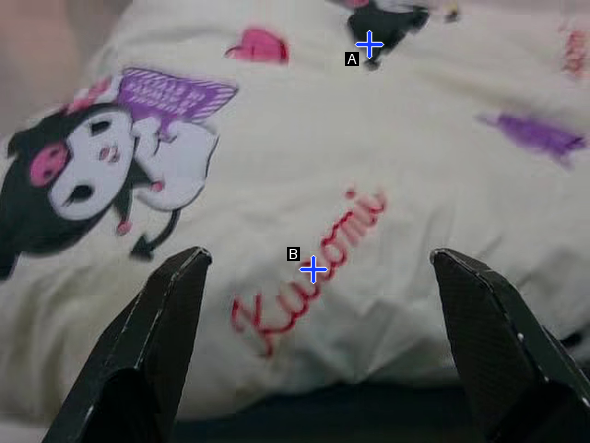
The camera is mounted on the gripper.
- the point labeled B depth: 10.0 inches
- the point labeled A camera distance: 19.5 inches
